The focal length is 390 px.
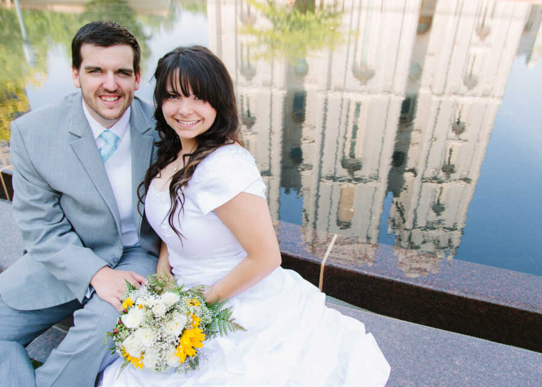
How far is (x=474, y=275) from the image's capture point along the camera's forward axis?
9.35ft

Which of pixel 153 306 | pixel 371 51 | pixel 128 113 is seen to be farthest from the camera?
pixel 371 51

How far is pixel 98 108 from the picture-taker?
90.9 inches

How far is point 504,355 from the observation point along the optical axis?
2.46 meters

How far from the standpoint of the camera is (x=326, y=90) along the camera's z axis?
1945 cm

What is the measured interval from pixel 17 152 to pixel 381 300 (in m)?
2.61

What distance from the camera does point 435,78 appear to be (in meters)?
20.3

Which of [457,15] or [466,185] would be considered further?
[457,15]

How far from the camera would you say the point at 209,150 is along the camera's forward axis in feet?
6.30

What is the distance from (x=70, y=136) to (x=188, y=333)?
134 cm

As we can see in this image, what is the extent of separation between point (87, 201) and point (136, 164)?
1.16 ft

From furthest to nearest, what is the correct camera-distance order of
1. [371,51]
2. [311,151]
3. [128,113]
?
[371,51] → [311,151] → [128,113]

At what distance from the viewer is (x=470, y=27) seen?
1126 inches

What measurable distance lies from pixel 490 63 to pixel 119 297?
96.2 ft

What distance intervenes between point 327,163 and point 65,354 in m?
11.1

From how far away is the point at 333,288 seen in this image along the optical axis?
10.1 feet

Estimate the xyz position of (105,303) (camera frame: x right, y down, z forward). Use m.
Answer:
(-0.88, 0.59, 2.07)

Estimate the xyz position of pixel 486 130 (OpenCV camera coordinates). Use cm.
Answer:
(592, -172, 1066)

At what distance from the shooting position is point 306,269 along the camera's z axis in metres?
3.08

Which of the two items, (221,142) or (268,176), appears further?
(268,176)

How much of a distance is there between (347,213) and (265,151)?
706cm

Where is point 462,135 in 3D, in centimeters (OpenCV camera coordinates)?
(619, -189, 1255)
